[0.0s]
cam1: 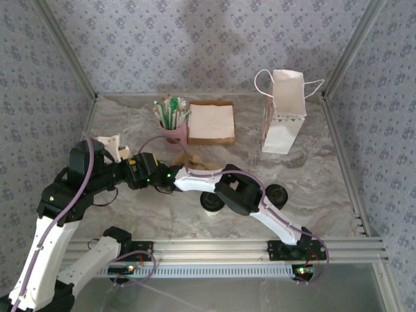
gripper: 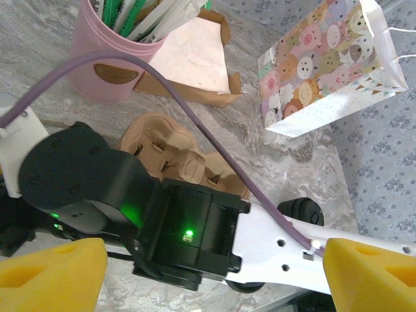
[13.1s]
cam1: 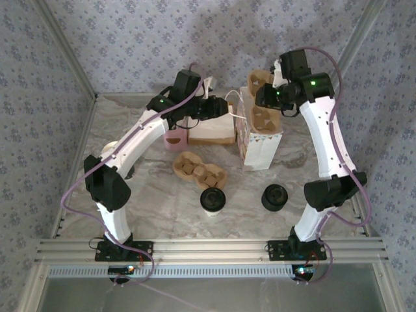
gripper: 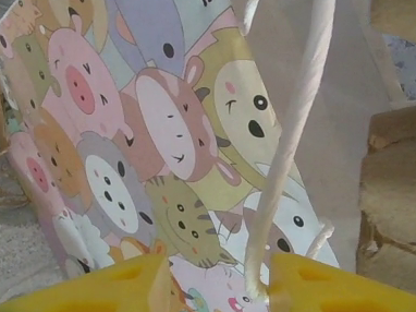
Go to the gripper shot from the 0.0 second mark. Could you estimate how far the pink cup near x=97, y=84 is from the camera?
That's 14.2 inches.
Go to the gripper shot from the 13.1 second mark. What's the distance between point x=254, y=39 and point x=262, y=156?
Around 1.7 inches.
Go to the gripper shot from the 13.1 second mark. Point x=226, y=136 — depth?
Depth: 6.5 inches.
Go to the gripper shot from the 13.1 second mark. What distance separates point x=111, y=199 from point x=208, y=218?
I'd say 3.0 inches.
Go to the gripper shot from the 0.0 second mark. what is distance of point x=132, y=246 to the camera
Approximately 7.3 inches.
